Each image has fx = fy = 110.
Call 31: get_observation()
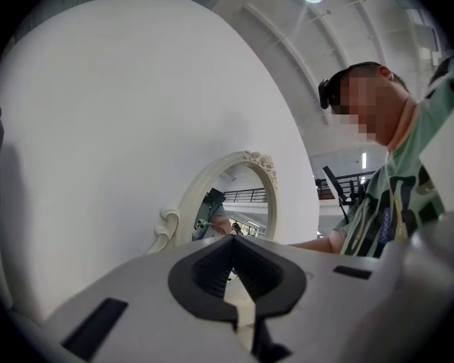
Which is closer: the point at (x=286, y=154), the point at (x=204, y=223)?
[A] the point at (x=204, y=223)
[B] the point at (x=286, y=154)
A
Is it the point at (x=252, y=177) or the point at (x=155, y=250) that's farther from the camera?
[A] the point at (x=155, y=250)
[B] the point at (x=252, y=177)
B
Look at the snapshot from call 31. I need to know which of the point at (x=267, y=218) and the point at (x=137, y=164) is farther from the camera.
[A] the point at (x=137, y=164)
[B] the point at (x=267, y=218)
B
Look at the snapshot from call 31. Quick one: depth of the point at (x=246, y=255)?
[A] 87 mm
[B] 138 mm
A
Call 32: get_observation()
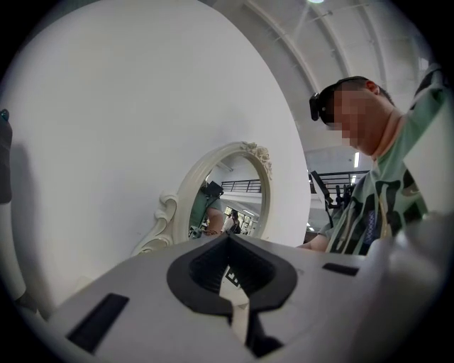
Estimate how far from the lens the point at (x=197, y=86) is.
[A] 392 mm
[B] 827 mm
A
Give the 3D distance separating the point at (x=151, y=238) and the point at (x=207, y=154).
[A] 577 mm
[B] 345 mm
B
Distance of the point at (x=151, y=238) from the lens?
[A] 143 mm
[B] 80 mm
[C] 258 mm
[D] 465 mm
C
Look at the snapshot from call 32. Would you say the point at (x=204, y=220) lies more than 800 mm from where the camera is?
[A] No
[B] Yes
A
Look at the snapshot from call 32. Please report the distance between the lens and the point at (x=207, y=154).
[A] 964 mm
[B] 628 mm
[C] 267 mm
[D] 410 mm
D
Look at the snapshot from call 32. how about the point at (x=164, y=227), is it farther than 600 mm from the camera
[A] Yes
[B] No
B
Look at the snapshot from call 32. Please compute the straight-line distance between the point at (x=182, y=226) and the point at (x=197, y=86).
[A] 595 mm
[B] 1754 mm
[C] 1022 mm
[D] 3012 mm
A
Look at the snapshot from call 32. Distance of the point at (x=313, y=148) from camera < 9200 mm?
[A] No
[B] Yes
B
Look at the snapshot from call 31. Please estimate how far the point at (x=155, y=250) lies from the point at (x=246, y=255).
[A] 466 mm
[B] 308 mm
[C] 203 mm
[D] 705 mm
B
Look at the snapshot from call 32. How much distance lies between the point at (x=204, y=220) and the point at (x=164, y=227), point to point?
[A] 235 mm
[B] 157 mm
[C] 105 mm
B
